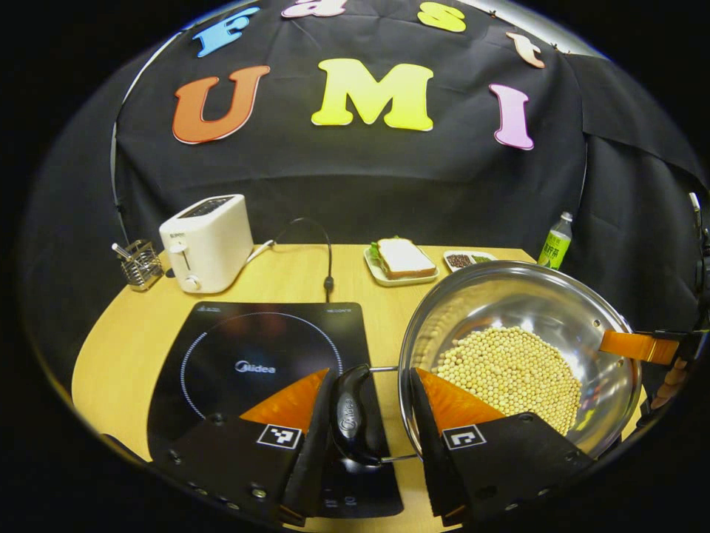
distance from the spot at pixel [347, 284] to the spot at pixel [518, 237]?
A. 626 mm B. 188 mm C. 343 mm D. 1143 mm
A. 626 mm
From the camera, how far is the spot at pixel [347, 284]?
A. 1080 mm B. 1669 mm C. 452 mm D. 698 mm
C. 452 mm
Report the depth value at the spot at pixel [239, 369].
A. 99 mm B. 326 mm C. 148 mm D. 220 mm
D. 220 mm
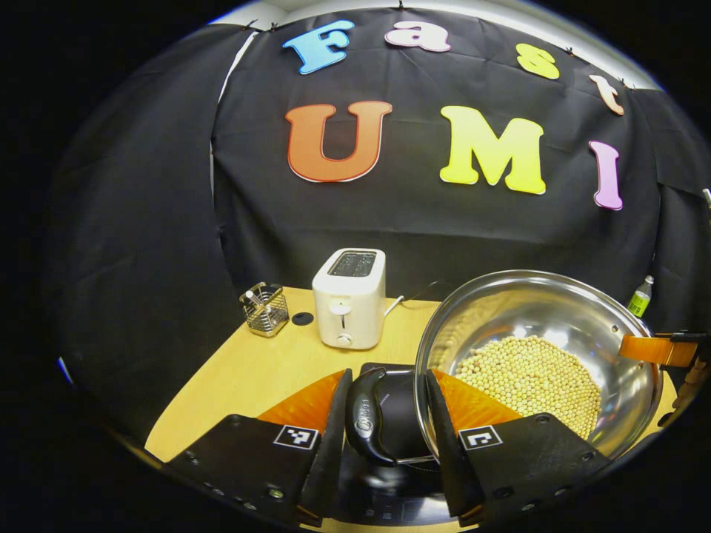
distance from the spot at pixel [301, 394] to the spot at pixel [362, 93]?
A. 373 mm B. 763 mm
B. 763 mm
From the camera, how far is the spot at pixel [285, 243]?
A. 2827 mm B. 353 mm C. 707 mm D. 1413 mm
C. 707 mm
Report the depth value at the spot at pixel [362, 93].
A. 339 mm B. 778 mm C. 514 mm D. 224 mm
C. 514 mm
